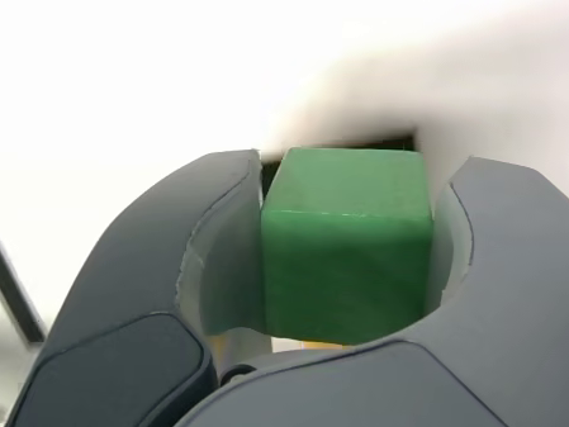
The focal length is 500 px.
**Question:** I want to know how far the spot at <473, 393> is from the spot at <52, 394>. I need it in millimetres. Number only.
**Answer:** 52

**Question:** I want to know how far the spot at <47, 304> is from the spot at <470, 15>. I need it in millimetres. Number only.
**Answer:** 311

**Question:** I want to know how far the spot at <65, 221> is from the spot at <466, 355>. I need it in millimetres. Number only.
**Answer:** 289

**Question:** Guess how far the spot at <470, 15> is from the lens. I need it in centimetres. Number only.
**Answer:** 23.6

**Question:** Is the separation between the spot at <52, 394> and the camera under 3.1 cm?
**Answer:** No

